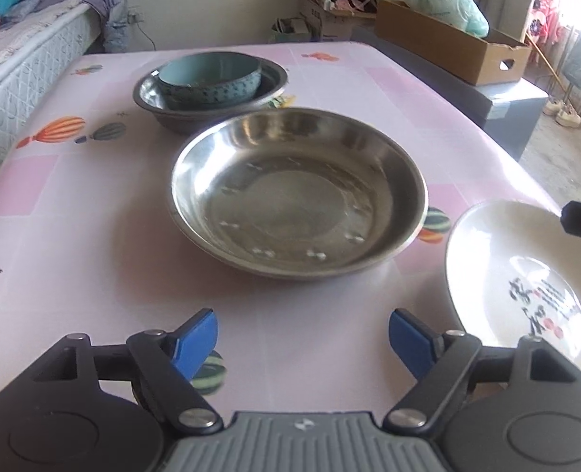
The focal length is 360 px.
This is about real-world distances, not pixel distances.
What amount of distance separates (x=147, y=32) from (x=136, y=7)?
0.522 feet

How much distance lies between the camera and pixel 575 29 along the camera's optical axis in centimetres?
146.6

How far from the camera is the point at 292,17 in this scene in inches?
64.19

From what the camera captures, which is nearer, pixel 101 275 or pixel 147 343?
pixel 147 343

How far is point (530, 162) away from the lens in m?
1.278

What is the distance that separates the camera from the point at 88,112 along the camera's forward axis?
39.2 centimetres

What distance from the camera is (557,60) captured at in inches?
67.66

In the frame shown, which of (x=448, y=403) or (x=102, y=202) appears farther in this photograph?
(x=102, y=202)

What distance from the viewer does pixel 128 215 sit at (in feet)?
0.903

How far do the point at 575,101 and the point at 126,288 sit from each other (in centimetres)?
263.9

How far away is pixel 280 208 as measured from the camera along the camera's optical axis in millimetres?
285

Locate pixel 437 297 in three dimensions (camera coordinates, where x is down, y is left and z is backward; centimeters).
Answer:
(4.4, -10.4, -23.5)

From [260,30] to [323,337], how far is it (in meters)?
1.884

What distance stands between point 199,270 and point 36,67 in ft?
3.290

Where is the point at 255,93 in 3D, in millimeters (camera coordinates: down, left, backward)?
(-156, 39, -364)

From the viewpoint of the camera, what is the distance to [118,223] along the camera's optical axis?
0.877 ft

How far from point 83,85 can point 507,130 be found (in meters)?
0.979

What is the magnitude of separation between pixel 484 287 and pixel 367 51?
0.527 m

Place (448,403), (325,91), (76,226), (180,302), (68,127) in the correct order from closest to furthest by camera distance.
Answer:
(448,403) < (180,302) < (76,226) < (68,127) < (325,91)

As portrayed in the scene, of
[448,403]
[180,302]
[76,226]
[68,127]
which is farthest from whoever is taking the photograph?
[68,127]

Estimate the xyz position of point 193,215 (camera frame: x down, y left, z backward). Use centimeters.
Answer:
(-1.5, 7.2, -25.8)

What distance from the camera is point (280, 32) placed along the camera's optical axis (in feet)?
4.811
